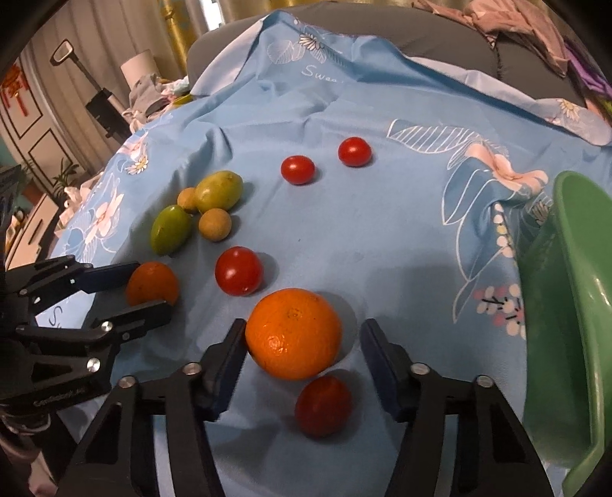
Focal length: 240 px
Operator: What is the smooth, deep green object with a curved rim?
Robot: It looks like a green plastic basin or bowl, only partly in view.
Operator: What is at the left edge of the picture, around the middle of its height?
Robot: A black robotic gripper
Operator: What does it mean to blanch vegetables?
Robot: Boil them briefly, then cool them quickly in ice water
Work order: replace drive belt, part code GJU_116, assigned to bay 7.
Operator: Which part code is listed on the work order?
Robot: GJU_116
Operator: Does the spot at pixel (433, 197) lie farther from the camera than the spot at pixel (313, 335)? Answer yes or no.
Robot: Yes
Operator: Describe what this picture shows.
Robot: Black gripper jaws reach over a blue floral cloth scattered with small round fruits and tomatoes, with a green container at the right.
